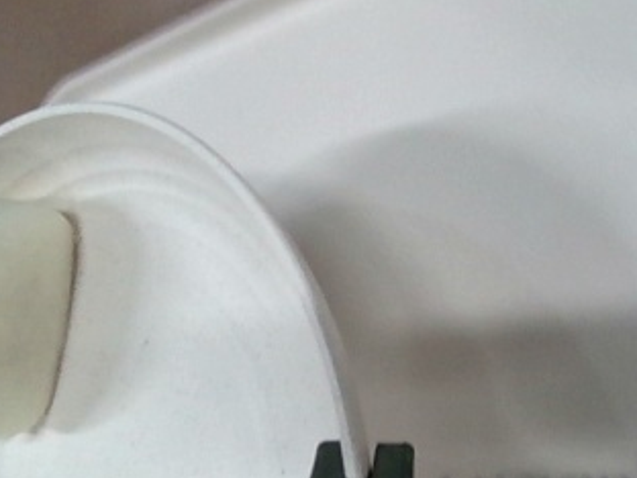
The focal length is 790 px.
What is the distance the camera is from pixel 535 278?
0.21 meters

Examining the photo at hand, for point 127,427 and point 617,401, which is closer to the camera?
point 617,401

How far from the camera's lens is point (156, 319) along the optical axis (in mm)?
218

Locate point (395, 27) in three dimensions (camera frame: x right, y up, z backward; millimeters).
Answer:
(25, 68, -251)

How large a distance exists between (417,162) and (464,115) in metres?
0.02

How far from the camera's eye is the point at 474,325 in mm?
224

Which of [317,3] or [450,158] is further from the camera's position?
[317,3]

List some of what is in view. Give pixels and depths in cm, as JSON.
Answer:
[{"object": "plate", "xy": [188, 301], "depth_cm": 21.1}, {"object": "tray", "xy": [576, 176], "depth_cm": 20.6}]

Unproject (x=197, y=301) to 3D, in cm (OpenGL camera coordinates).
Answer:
(-3.0, -1.6, -20.9)

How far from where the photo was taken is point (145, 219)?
221mm

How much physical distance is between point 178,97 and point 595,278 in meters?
0.19

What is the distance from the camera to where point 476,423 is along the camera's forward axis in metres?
0.22

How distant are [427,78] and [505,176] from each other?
0.04 meters

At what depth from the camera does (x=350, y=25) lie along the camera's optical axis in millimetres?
264

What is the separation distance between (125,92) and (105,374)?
0.509 ft

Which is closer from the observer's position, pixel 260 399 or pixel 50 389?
pixel 260 399

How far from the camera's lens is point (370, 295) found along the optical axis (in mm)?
249

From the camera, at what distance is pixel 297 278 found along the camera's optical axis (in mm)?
164
